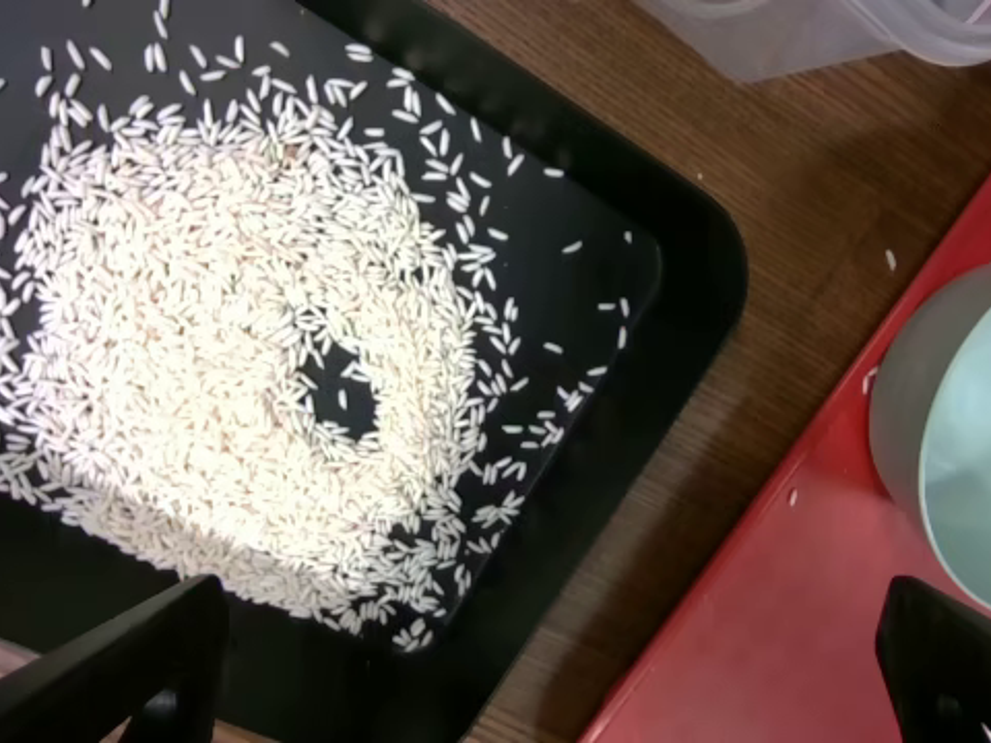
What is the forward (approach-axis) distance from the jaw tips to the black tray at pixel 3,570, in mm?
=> 69 mm
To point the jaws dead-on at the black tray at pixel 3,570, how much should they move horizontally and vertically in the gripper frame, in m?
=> left: 0.153 m, down: 0.057 m
